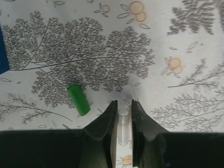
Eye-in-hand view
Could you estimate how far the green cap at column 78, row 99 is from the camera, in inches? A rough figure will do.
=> about 6 inches
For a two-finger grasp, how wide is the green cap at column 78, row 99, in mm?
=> about 13 millimetres
